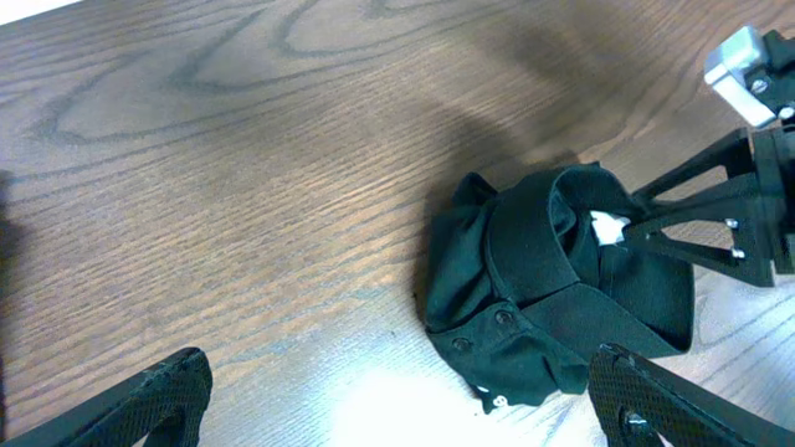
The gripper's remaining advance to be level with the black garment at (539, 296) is 6.0 inches.
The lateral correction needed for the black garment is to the right.
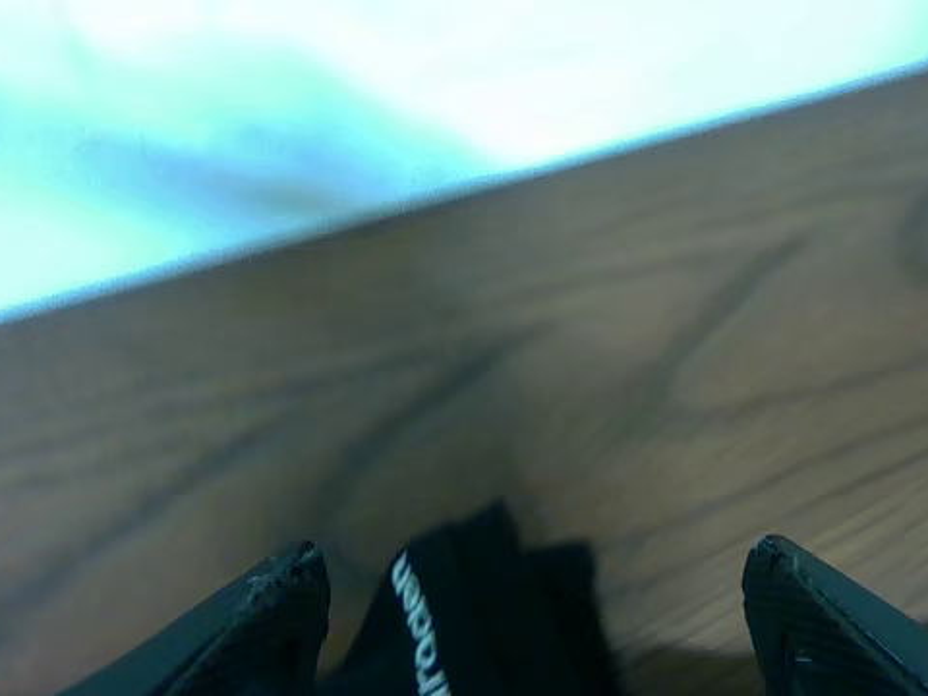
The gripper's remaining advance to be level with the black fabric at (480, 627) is 1.9 inches.
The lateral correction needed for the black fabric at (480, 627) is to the left.
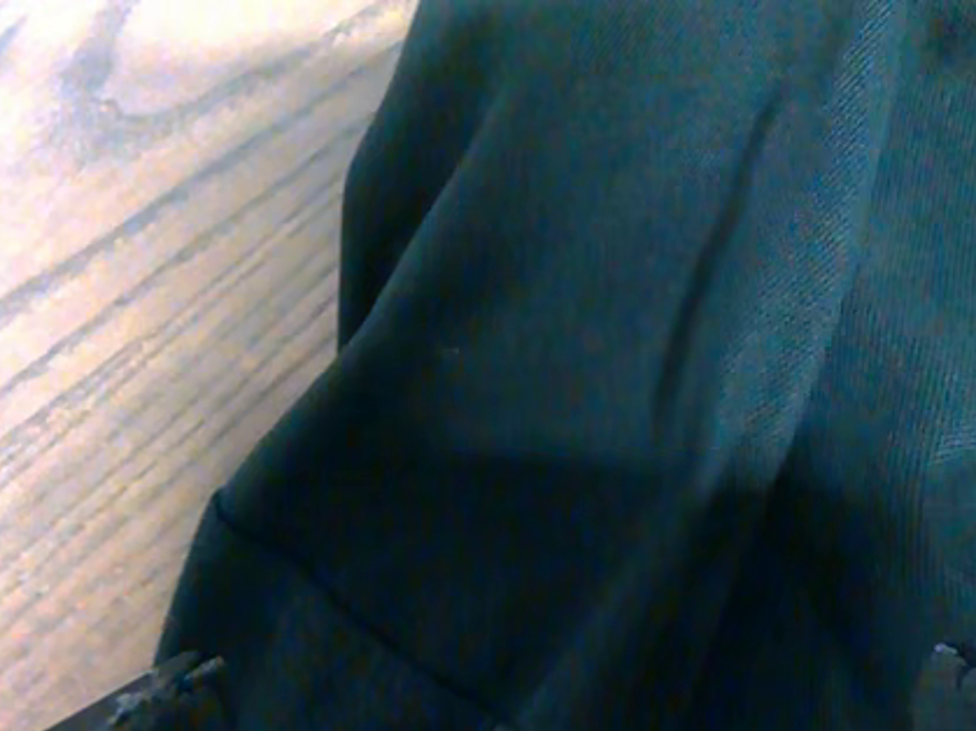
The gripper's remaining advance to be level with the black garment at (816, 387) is 1.9 inches.
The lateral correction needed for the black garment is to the right.
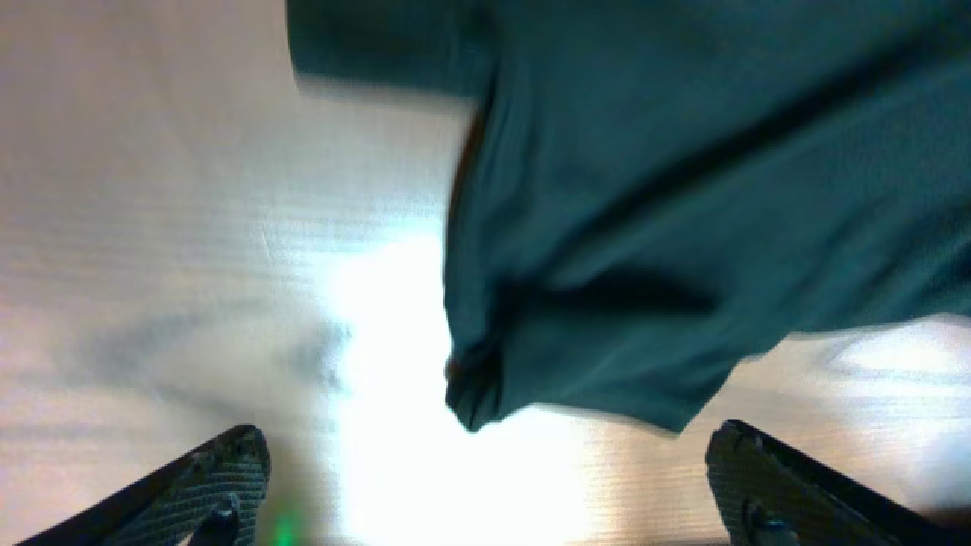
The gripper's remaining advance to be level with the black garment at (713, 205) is 6.6 inches.
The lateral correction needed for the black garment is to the right.
